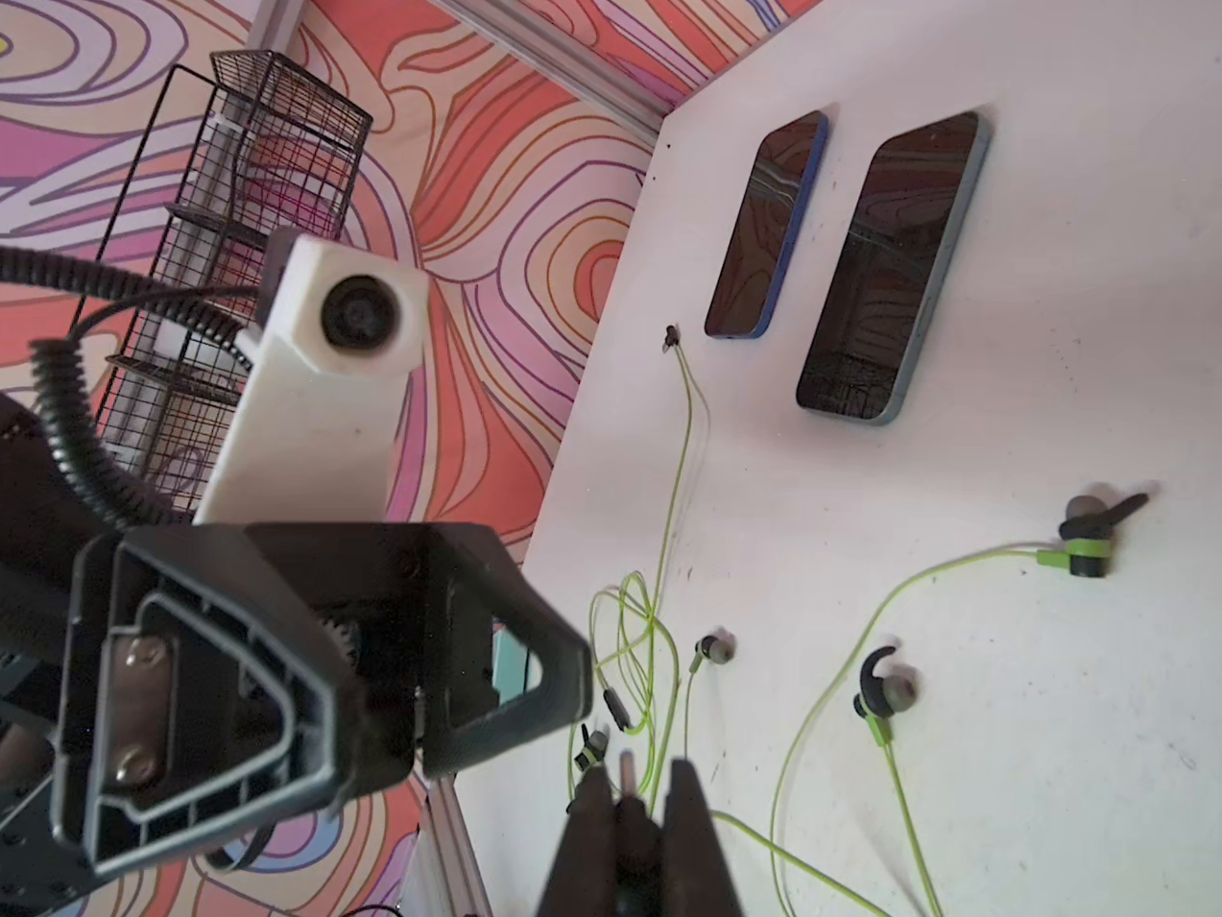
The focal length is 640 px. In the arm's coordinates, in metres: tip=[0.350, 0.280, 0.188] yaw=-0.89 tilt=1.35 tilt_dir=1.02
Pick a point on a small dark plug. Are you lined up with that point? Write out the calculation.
Small dark plug: pixel (634, 844)
Where the gripper would land, going straight down: (1196, 903)
Gap right in the image: about 0.012 m (measured parallel to the ground, though from here the point appears left of the landing spot)
Gap up in the image: about -0.008 m (measured parallel to the ground, though from here the point appears above the landing spot)
Image right, in the arm's axes = (cos(yaw), sin(yaw)) = (cos(-0.89), sin(-0.89)) = (0.629, -0.777)
Image up, in the arm's axes = (-sin(yaw), cos(yaw)) = (0.777, 0.629)
Move = gap right * image right + gap up * image up = 0.012 * (0.629, -0.777) + (-0.008) * (0.777, 0.629) = (0.001, -0.014) m
Target = tip + move = (0.350, 0.280) + (0.001, -0.014) = (0.351, 0.266) m
Length of the move = sqrt(0.001^2 + (-0.014)^2) = 0.014 m
Lined up (within 0.02 m)? 0.014 < 0.02, so yes
